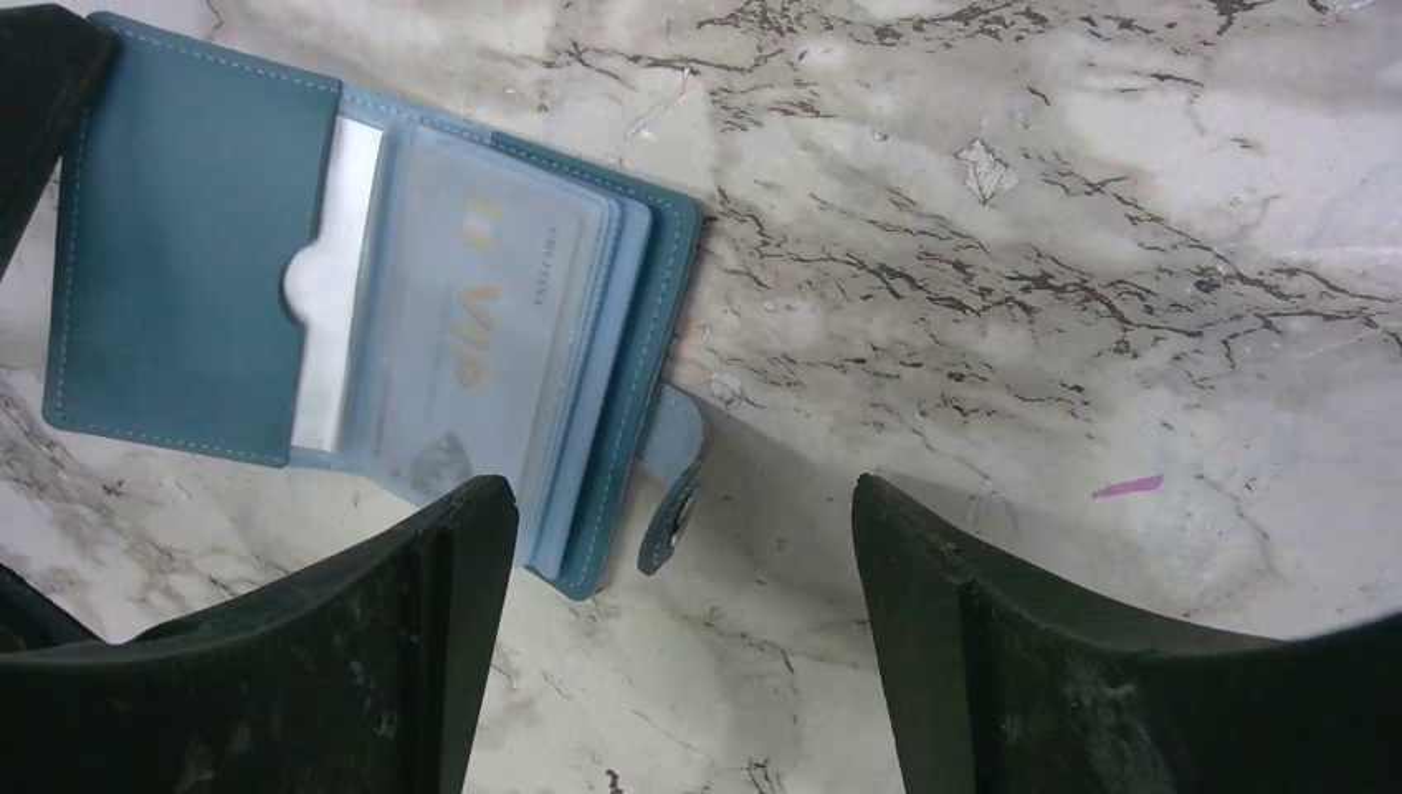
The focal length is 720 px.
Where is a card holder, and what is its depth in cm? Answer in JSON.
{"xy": [182, 248], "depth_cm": 17.8}
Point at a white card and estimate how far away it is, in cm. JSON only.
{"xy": [338, 282], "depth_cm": 18.9}
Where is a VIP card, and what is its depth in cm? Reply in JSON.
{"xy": [481, 316], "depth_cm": 18.0}
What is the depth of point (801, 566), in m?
0.165
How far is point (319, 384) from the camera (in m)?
0.197
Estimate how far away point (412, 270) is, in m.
0.185
